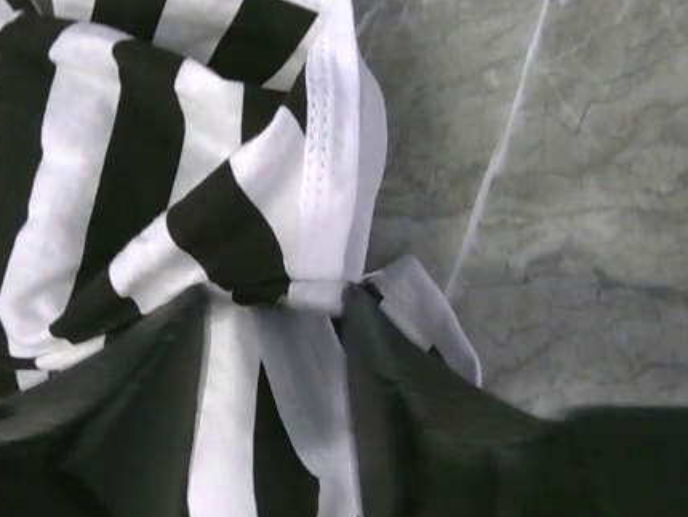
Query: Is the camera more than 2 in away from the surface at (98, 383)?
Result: yes
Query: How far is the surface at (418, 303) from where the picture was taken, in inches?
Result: About 6.8 in from the camera.
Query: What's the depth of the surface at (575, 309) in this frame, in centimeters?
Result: 17.7 cm, roughly.
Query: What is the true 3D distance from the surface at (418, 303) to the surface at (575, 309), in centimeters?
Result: It comes to 4.3 cm.
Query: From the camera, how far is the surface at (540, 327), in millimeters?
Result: Close to 181 mm.
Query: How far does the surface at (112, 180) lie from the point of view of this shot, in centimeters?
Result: That's 16.1 cm.
